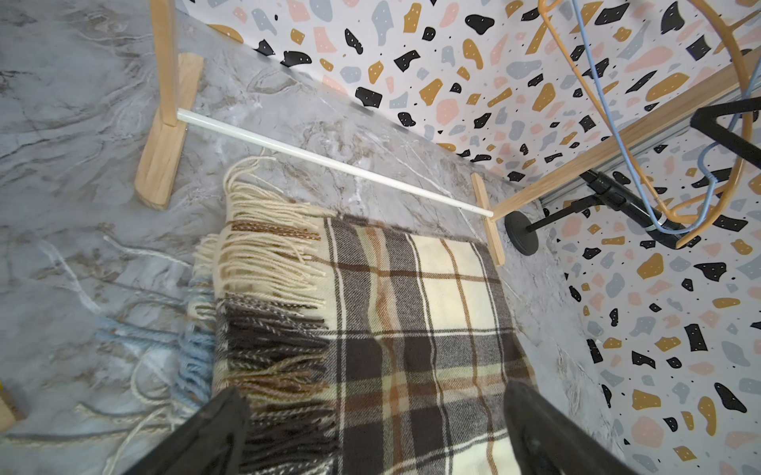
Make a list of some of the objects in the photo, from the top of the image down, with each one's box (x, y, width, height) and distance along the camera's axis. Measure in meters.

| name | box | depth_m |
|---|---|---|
| wooden garment rack | [135, 0, 603, 266] | 0.367 |
| brown plaid blanket | [213, 161, 318, 313] | 0.292 |
| black stand | [504, 194, 100, 62] | 0.647 |

